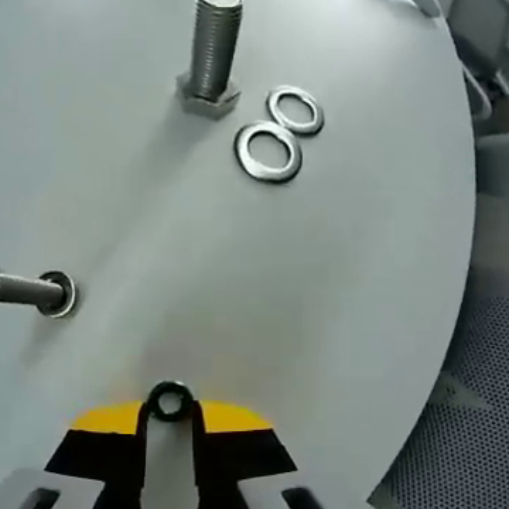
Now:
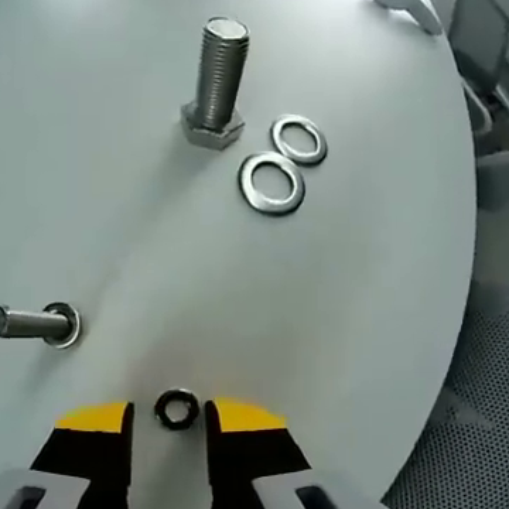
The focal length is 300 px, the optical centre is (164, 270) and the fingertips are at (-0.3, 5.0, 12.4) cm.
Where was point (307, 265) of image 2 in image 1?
[304, 233]
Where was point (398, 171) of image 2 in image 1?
[398, 145]
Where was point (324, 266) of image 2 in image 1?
[322, 235]
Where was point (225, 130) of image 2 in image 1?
[221, 100]
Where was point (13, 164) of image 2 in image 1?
[11, 141]
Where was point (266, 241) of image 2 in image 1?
[263, 208]
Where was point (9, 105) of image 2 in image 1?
[7, 84]
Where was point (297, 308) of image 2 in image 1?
[294, 277]
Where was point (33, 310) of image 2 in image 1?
[27, 276]
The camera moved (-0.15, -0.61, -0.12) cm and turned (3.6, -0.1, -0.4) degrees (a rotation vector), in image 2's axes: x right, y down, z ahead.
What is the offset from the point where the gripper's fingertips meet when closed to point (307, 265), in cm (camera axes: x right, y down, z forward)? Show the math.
Match in image 1: (304, 233)
Lens distortion: too large to triangulate
Estimated depth: about 13.3 cm
Right of the camera: about 6.9 cm
Down from the camera: about -0.2 cm
Offset = (right, down, depth) - fingertips = (6.9, -0.2, 13.3) - (-0.3, 5.0, 12.4) = (7.2, -5.2, 0.9) cm
Between the fingers? no
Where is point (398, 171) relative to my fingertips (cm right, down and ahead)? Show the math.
Match in image 1: (398, 145)
Lens distortion: too large to triangulate
Estimated depth: about 14.4 cm
Right of the camera: about 15.3 cm
Down from the camera: about -6.4 cm
Offset = (right, down, depth) - fingertips = (15.3, -6.4, 14.4) - (-0.3, 5.0, 12.4) = (15.6, -11.4, 2.0) cm
Between the fingers? no
